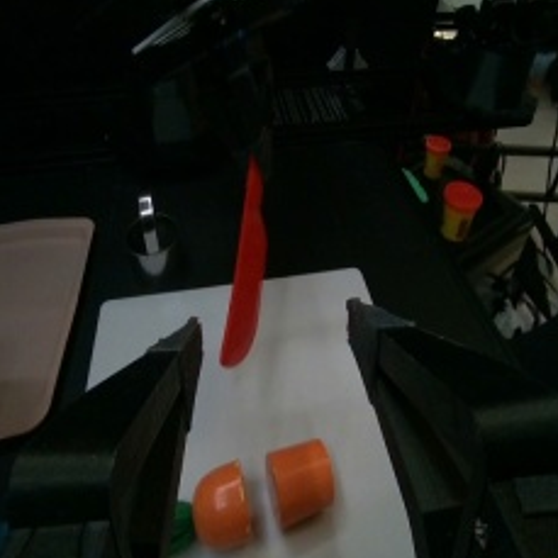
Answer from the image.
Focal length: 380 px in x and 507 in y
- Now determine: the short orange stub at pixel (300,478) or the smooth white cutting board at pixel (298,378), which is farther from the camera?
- The smooth white cutting board
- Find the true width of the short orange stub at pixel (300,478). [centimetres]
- 4cm
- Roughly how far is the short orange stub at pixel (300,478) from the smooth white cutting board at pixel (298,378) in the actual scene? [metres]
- 0.09m
